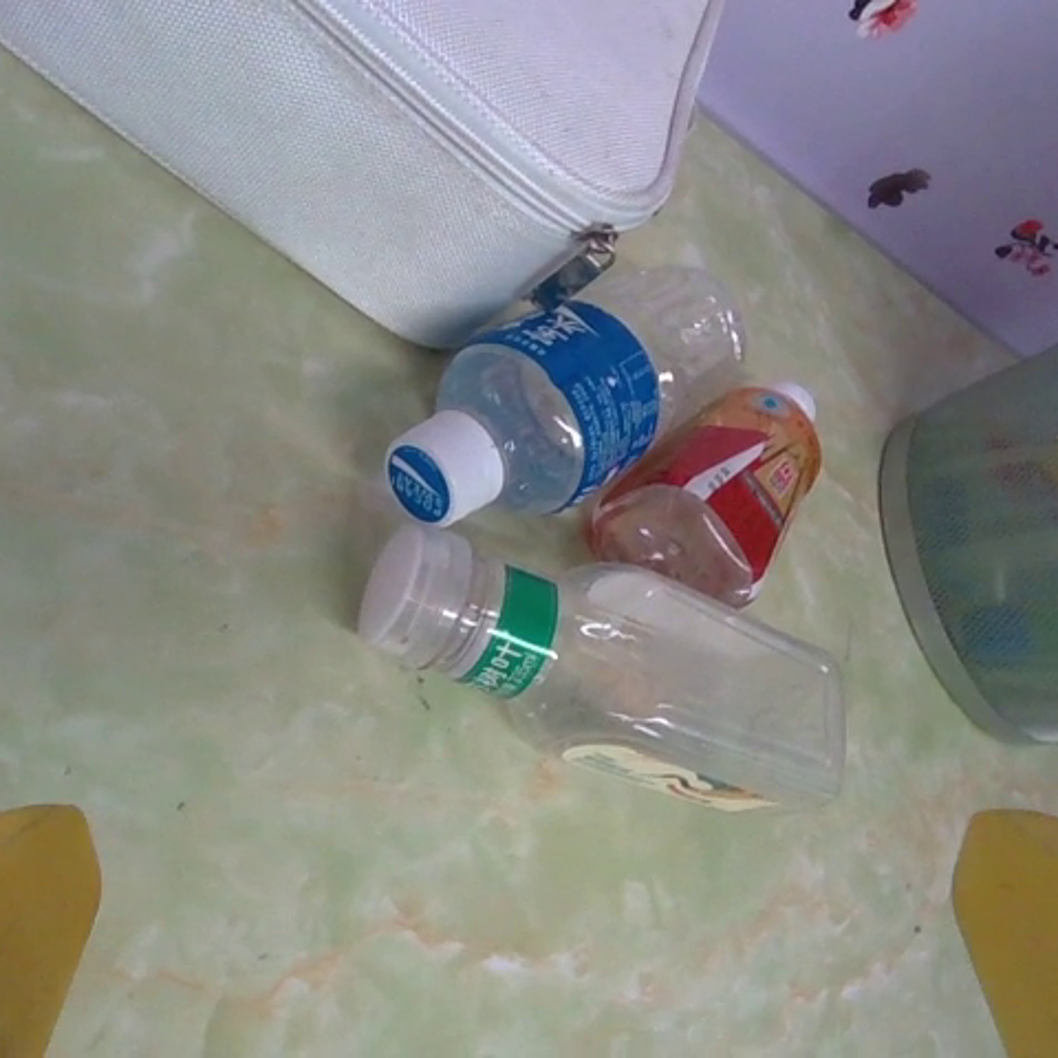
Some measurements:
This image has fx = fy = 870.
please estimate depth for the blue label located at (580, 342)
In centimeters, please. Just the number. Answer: 27.2
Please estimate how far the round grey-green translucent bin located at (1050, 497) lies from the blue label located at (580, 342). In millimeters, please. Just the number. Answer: 279
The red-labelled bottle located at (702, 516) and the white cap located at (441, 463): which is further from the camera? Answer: red-labelled bottle
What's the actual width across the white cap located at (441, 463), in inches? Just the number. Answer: 1.3
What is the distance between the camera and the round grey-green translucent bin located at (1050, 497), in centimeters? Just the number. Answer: 41.3
